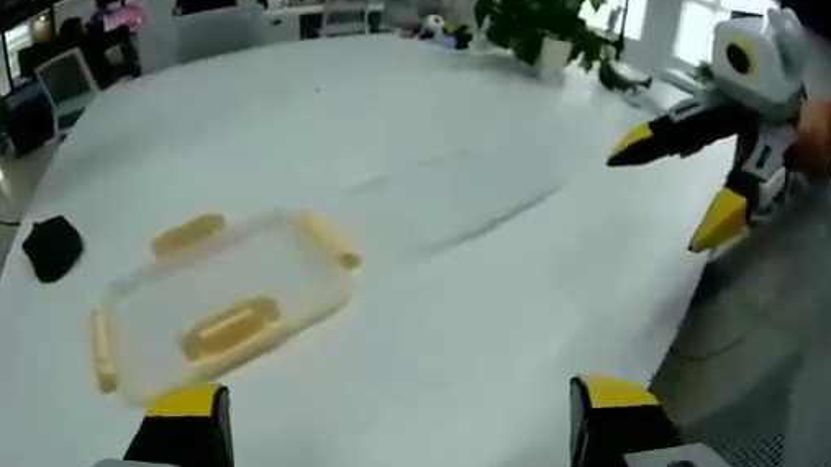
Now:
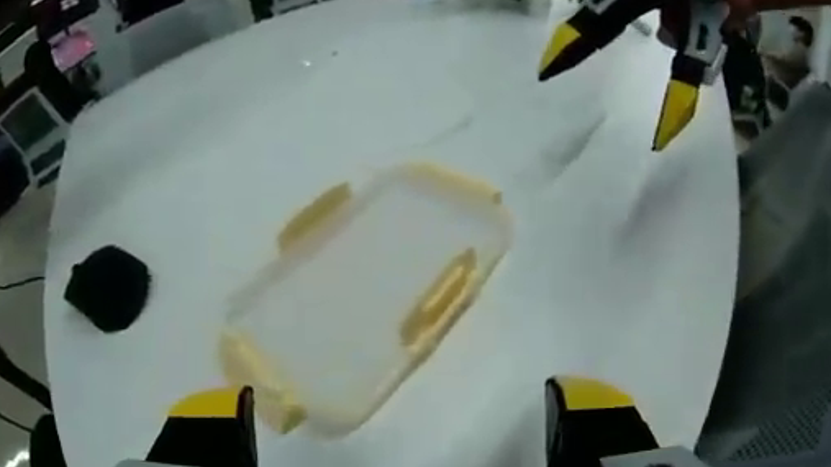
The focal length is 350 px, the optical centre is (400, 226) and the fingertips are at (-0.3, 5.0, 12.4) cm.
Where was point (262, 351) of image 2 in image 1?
[113, 328]
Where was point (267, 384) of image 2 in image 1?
[103, 352]
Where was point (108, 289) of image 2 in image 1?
[50, 250]
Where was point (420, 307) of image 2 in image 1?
[196, 332]
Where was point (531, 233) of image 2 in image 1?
[374, 300]
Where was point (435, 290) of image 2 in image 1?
[213, 324]
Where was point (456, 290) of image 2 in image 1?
[247, 331]
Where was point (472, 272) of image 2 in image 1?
[277, 320]
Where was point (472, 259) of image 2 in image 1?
[274, 309]
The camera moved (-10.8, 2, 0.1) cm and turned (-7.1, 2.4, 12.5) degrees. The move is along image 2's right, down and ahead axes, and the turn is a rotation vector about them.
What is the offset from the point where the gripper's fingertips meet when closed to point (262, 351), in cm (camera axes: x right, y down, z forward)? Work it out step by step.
In image 1: (113, 328)
Lens distortion: too large to triangulate
Estimated depth ≈ 17.7 cm
Right of the camera ≈ -7.8 cm
Down from the camera ≈ 7.0 cm
From the fingertips = (right, down, depth) − fingertips = (-7.8, 7.0, 17.7) − (-0.3, 5.0, 12.4) = (-7.5, 2.0, 5.3) cm
Would closing now pinch that exact spot? no
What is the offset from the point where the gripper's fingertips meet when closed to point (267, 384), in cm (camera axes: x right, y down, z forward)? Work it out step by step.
In image 1: (103, 352)
Lens distortion: too large to triangulate
Estimated depth ≈ 15.6 cm
Right of the camera ≈ -6.8 cm
Down from the camera ≈ 8.0 cm
From the fingertips = (right, down, depth) − fingertips = (-6.8, 8.0, 15.6) − (-0.3, 5.0, 12.4) = (-6.5, 3.0, 3.2) cm
Would closing now pinch that exact spot? no
